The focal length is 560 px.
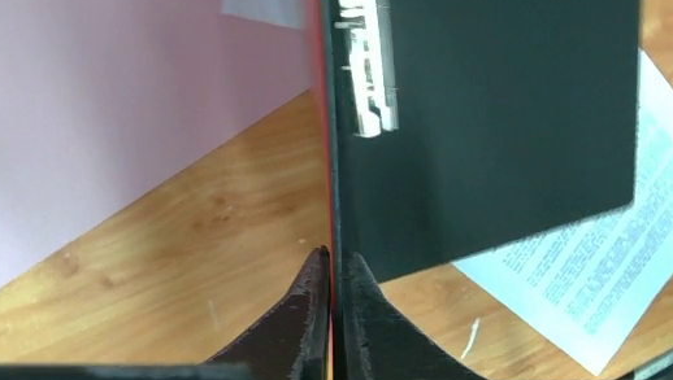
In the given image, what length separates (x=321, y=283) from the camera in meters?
0.12

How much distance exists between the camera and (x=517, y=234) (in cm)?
40.3

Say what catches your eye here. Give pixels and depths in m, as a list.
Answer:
- black folder (496, 73): 0.364 m

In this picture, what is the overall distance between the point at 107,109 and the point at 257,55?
8.6cm

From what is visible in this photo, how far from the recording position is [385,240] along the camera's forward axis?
36.3cm

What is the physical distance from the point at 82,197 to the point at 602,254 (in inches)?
14.90

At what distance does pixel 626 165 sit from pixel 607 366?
0.18 m

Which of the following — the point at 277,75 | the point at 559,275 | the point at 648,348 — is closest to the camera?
the point at 277,75

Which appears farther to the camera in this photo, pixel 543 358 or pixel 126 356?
pixel 543 358

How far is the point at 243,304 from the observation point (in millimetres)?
350

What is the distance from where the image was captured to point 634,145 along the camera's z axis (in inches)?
16.55

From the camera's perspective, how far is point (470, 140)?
0.37 metres

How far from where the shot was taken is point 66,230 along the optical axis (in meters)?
0.30

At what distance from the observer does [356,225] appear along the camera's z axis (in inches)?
13.80

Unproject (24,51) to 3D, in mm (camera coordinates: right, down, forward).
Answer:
(-154, -68, 277)

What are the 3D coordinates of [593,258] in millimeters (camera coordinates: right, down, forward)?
(203, 54, 440)

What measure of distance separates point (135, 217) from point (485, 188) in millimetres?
225

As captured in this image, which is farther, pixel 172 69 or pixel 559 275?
pixel 559 275
